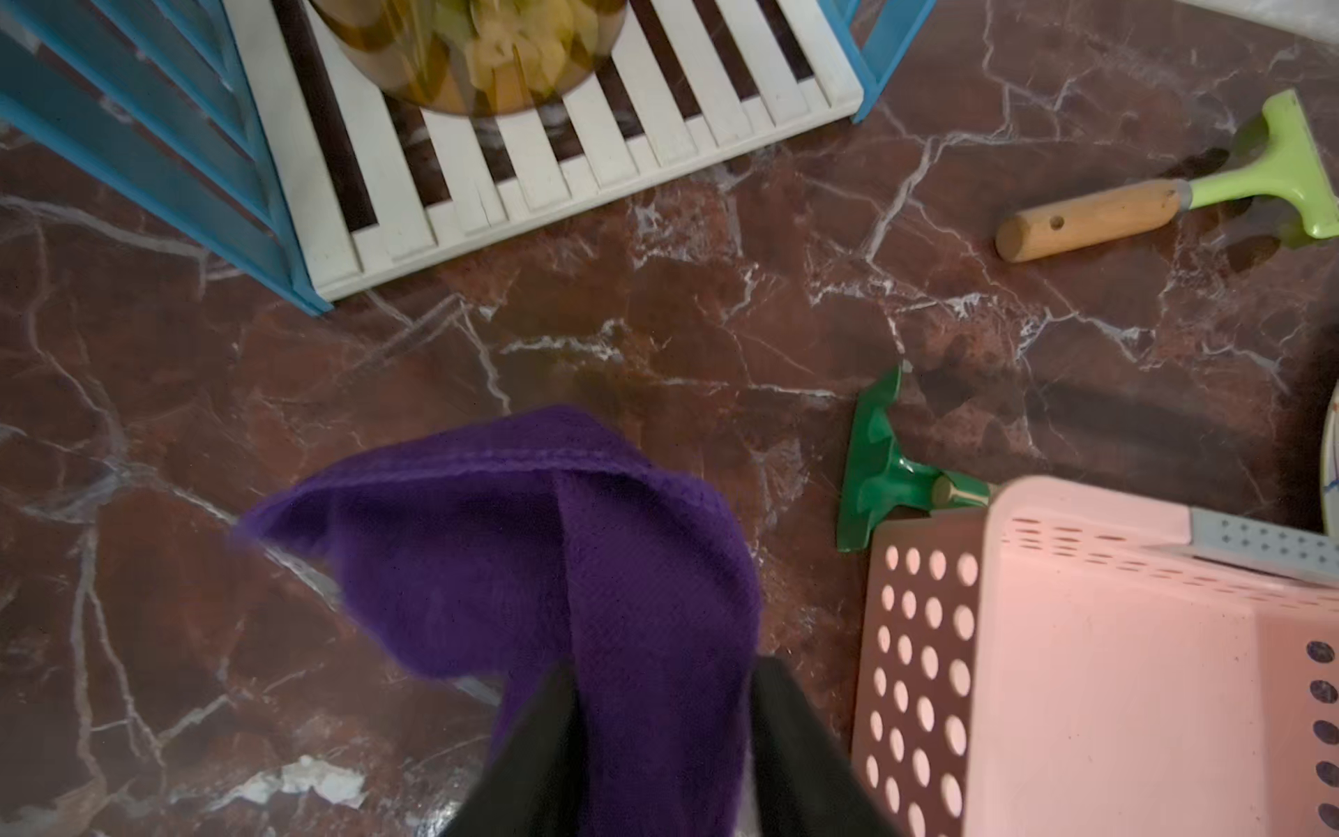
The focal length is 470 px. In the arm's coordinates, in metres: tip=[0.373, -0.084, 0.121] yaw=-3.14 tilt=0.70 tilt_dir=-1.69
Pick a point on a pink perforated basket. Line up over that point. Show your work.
Pink perforated basket: pixel (1095, 681)
Spot straight below the gripper: (642, 602)
Offset right in the picture ≈ 0.203 m
Offset up in the picture ≈ -0.033 m
Picture right, in the arm's axes = (cos(yaw), sin(yaw)) = (cos(-3.14), sin(-3.14)) = (-1.000, -0.002)
Picture up, in the arm's axes = (-sin(yaw), cos(yaw)) = (0.002, -1.000)
Move = offset right * picture right + offset up * picture up = 0.203 * (-1.000, -0.002) + (-0.033) * (0.002, -1.000) = (-0.203, 0.033) m
New position = tip + move = (0.373, -0.084) + (-0.203, 0.033) = (0.170, -0.051) m
Distance to move = sqrt((-0.203)^2 + 0.033^2) = 0.206 m
Lined up already (within 0.02 m)? 0.206 >= 0.02, so no
